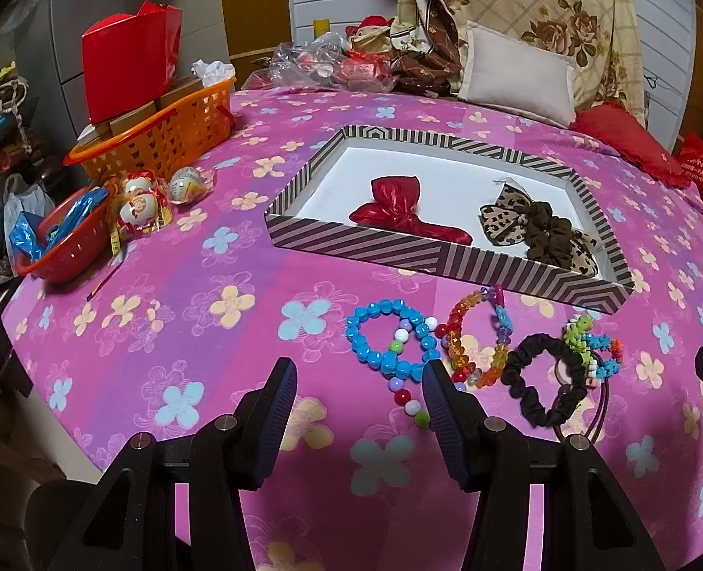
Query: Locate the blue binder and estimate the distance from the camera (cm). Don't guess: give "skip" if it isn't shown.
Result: skip
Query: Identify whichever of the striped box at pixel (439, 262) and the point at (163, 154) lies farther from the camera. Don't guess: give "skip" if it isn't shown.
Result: The point at (163, 154).
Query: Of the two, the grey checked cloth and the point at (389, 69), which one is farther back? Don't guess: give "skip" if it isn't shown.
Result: skip
